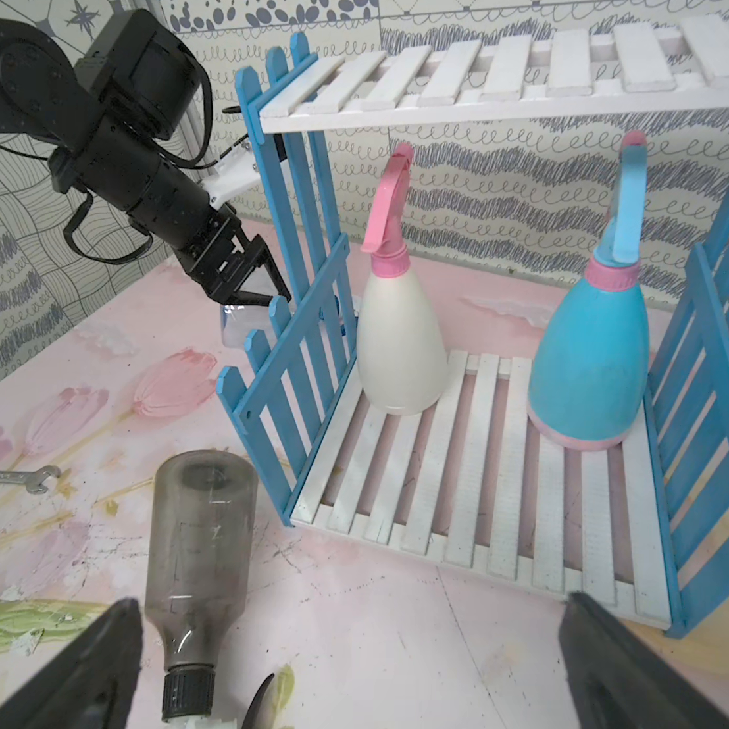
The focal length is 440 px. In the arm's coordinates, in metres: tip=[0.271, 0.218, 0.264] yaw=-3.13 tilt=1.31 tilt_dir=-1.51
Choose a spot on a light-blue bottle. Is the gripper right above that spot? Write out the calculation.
Light-blue bottle: at (591, 364)
Spot straight below the gripper: below the image
Offset right in the image ~ 0.154 m
Offset up in the image ~ 0.202 m
Image right, in the arm's axes = (cos(yaw), sin(yaw)) = (cos(-3.13), sin(-3.13)) = (-1.000, -0.012)
Image up, in the arm's axes = (-sin(yaw), cos(yaw)) = (0.012, -1.000)
Move = offset right * image right + offset up * image up = 0.154 * (-1.000, -0.012) + 0.202 * (0.012, -1.000) = (-0.152, -0.204) m
Goal = tip + move = (0.271, 0.218) + (-0.152, -0.204) = (0.119, 0.014) m
Length of the move = sqrt((-0.152)**2 + (-0.204)**2) = 0.254 m
Lined up (within 0.02 m)? 0.254 >= 0.02, so no
